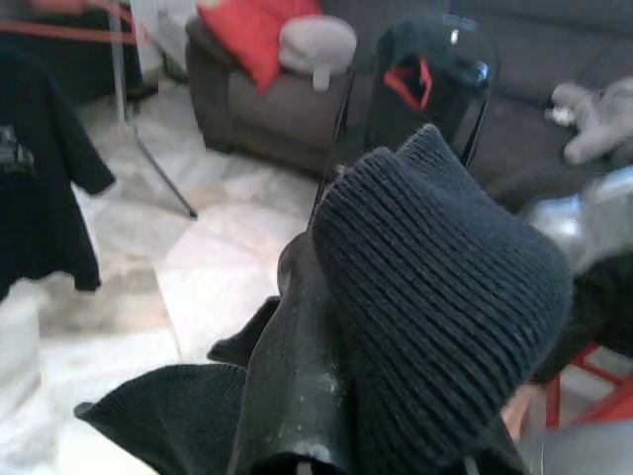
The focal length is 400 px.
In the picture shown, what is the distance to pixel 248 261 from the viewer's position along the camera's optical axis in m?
1.212

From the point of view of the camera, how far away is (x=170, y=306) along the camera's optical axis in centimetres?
106.2

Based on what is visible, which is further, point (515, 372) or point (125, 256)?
point (125, 256)

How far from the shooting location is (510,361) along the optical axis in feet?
0.215

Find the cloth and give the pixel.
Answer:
(435,288)

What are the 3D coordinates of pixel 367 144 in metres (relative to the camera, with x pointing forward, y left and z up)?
(1.015, -0.137, 0.250)

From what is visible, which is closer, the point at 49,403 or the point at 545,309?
the point at 545,309

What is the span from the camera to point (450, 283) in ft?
0.220

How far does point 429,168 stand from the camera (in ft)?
0.247

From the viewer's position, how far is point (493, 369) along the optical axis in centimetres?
6.5

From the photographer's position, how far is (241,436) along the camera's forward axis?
0.075 metres

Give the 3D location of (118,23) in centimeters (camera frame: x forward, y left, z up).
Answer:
(97.3, 48.7, 54.6)

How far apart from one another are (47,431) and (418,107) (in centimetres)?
102.5

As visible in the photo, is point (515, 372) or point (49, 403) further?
point (49, 403)

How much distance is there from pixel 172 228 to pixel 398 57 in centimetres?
85.3

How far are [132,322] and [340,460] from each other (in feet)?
3.521

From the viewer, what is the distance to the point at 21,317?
0.982 metres
